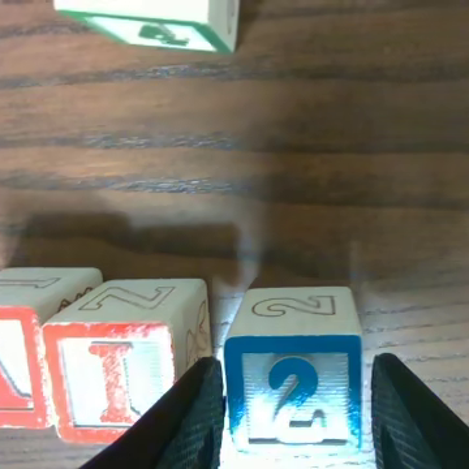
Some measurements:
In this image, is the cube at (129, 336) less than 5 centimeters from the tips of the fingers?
Yes

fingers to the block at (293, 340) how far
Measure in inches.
0.6 inches

